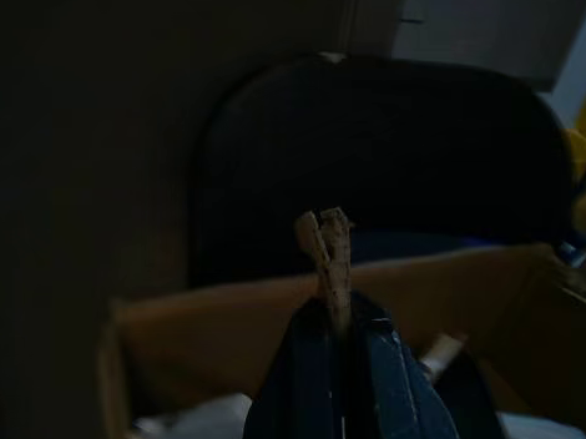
- What is the distance between the surface at (353, 318) and the surface at (297, 84), measured point to point (centimetres)? Format: JSON
- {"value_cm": 37.9}
- What is the distance between the surface at (384, 373) and the surface at (476, 71), measured point to point (centimetres)? Format: JSON
- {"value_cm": 46.7}
- What is the distance between the surface at (253, 408) and the surface at (256, 121), measured point to point (centimetres)? Format: JSON
- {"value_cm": 38.9}
- I'd like the distance from the camera to the surface at (297, 84). Measure in centimetres. Format: JSON
- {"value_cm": 44.4}
